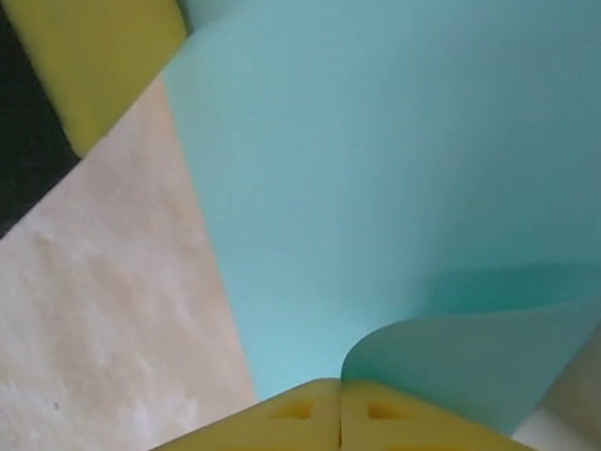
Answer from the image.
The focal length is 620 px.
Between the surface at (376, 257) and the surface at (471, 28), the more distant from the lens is the surface at (376, 257).
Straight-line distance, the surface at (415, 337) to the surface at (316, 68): five centimetres.
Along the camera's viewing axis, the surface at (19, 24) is nine centimetres out.
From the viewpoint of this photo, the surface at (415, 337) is ten centimetres away.
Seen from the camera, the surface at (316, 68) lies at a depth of ten centimetres.
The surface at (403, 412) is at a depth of eight centimetres.
